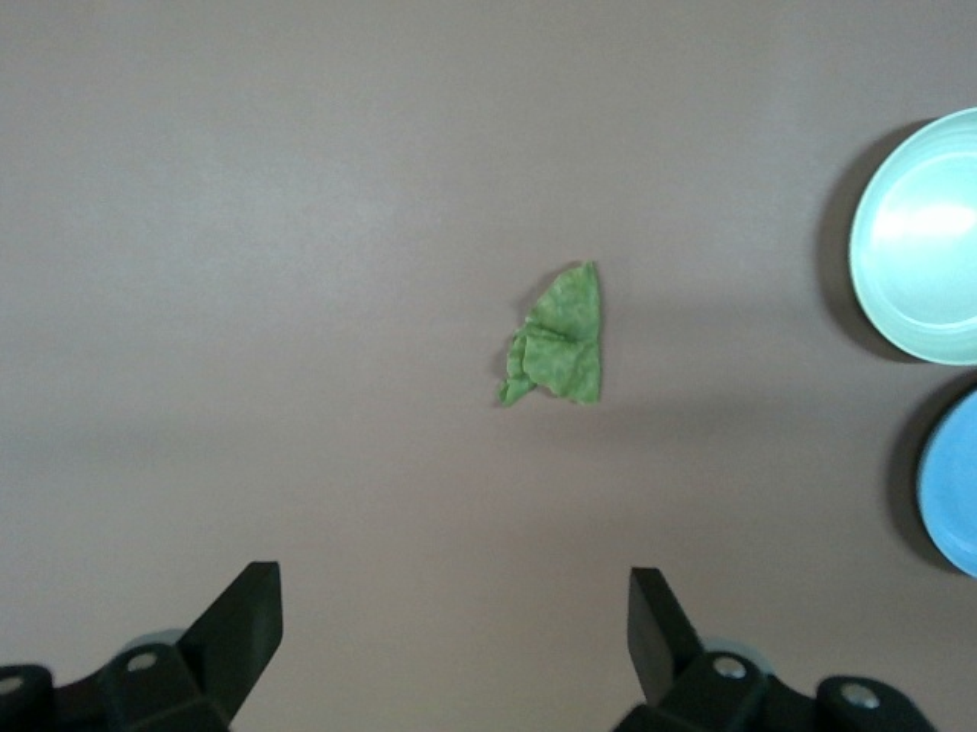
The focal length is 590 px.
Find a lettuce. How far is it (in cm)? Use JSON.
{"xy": [559, 340], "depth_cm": 47.6}
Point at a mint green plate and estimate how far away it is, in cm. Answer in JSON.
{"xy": [921, 237], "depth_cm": 47.2}
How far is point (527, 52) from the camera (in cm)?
45.5
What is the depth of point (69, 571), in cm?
52.9
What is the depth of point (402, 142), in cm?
46.6
